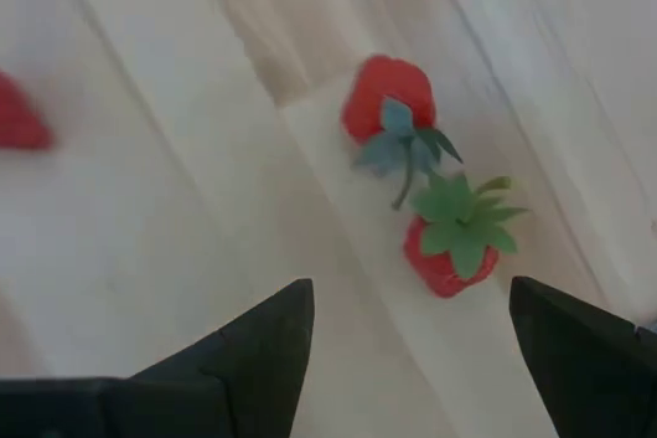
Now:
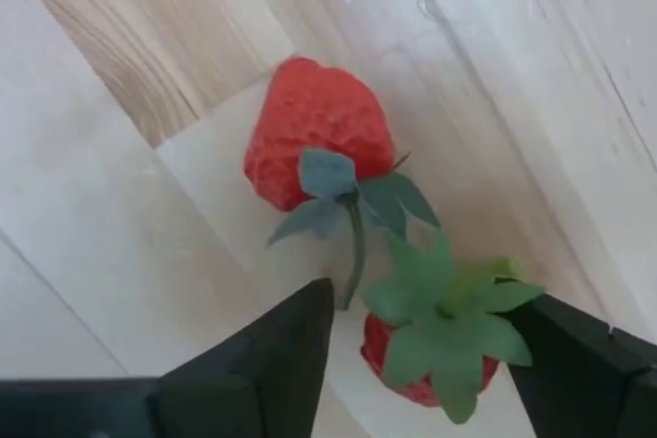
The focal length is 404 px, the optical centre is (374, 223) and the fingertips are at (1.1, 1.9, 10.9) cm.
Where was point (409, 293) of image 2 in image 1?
[439, 205]
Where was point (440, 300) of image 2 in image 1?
[459, 216]
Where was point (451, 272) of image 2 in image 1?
[469, 197]
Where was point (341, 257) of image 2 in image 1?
[396, 186]
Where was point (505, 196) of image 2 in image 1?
[511, 161]
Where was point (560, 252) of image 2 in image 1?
[550, 206]
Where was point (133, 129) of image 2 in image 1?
[266, 96]
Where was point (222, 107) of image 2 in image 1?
[323, 87]
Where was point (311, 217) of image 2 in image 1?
[380, 153]
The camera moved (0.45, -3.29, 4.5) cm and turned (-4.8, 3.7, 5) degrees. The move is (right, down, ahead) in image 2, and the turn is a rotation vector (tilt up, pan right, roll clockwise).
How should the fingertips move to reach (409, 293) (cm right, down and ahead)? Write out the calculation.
In image 1: (439, 205)
Lens distortion: small
Without the rotation = (439, 205) rotated by (4.8, -3.7, -5) degrees = (410, 167)
Parallax in y = 167 − 293 = -126 px
Pixels from centre = 167 − 223 = -56 px
Depth = (focal length × move down − pixels from centre × move ahead) / parallax = (404 × (-3.29) − (-56) × 4.5) / (-126) = (-1329.16 − (-252)) / (-126) = -1077.16 / (-126) = 8.5 cm
Right of the camera = (x − centre x) × depth / focal length = (409 − 374) × 8.5 / 404 = 0.7 cm
Down from the camera = (y − centre y) × depth / focal length = (293 − 223) × 8.5 / 404 = 1.5 cm
From the fingertips = (right, down, depth) − fingertips = (0.7, 1.5, 8.5) − (1.1, 1.9, 10.9) = (-0.4, -0.4, -2.4) cm
Between the fingers? maybe
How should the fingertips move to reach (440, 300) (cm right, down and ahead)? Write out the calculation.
In image 1: (459, 216)
Lens distortion: small
Without the rotation = (459, 216) rotated by (4.8, -3.7, -5) degrees = (430, 176)
Parallax in y = 176 − 300 = -124 px
Pixels from centre = 176 − 223 = -47 px
Depth = (focal length × move down − pixels from centre × move ahead) / parallax = (404 × (-3.29) − (-47) × 4.5) / (-124) = (-1329.16 − (-211.5)) / (-124) = -1117.66 / (-124) = 9.0 cm
Right of the camera = (x − centre x) × depth / focal length = (440 − 374) × 9.0 / 404 = 1.5 cm
Down from the camera = (y − centre y) × depth / focal length = (300 − 223) × 9.0 / 404 = 1.7 cm
From the fingertips = (right, down, depth) − fingertips = (1.5, 1.7, 9.0) − (1.1, 1.9, 10.9) = (0.4, -0.2, -1.9) cm
Between the fingers? yes
